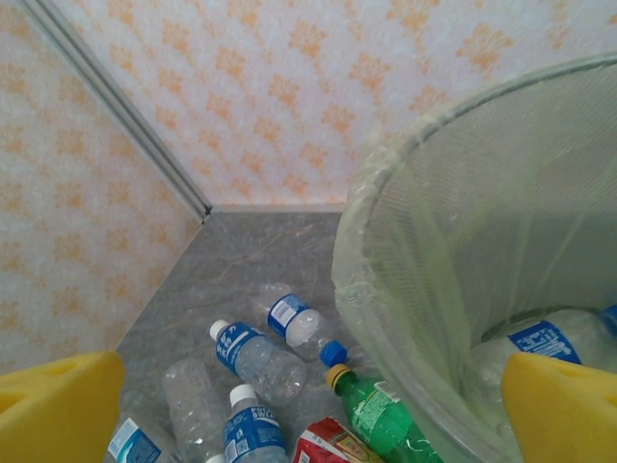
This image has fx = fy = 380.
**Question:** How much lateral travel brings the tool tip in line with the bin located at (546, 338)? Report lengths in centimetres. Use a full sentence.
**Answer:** In the left-right direction, the bin located at (546, 338) is displaced from the claw by 21.8 centimetres right.

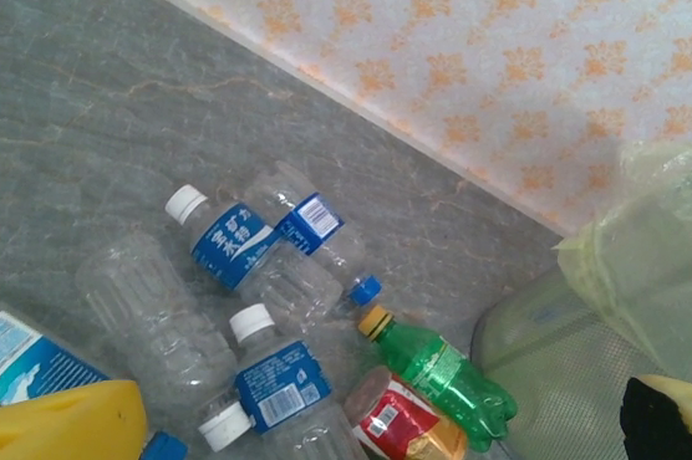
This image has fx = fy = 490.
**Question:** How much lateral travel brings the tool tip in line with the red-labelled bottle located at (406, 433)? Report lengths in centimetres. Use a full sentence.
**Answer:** In the left-right direction, the red-labelled bottle located at (406, 433) is displaced from the claw by 2.1 centimetres right.

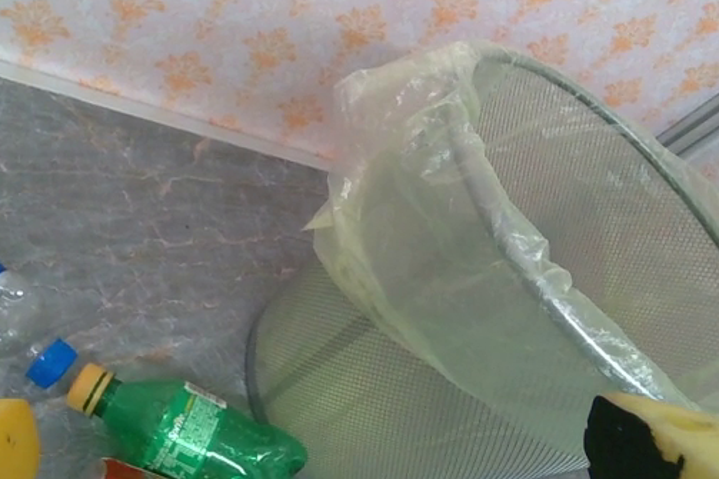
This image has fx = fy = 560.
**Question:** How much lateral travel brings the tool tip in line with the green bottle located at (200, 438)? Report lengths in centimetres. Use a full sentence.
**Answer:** In the left-right direction, the green bottle located at (200, 438) is displaced from the claw by 6.7 centimetres left.

